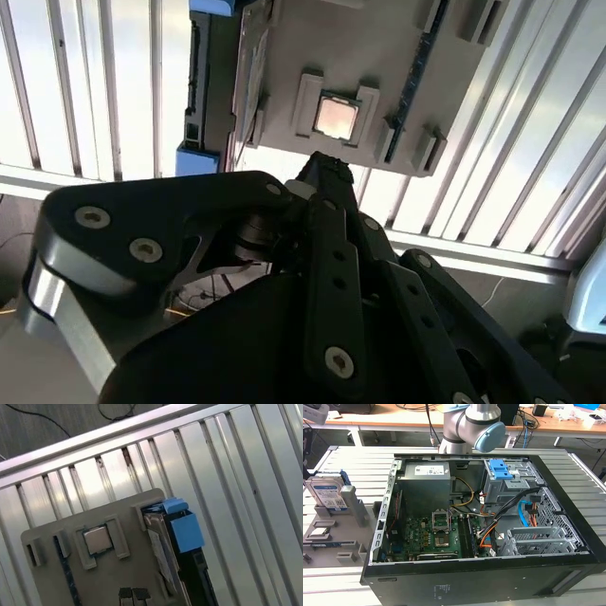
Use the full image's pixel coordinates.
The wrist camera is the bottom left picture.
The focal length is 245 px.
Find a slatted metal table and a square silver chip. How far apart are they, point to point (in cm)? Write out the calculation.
Slatted metal table: at (241, 477), depth ≈ 35.3 cm
Square silver chip: at (98, 539), depth ≈ 32.8 cm
Gap in the image plane ≈ 22.4 cm
Depth gap = 35.3 - 32.8 = 2.5 cm
Total distance = sqrt(gap in the image plane^2 + depth gap^2) = sqrt(22.4^2 + 2.5^2) = 22.5 cm
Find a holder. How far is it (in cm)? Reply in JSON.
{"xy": [124, 514], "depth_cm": 33.7}
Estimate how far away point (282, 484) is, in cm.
35.4
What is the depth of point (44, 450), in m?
0.348
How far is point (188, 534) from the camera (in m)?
0.188
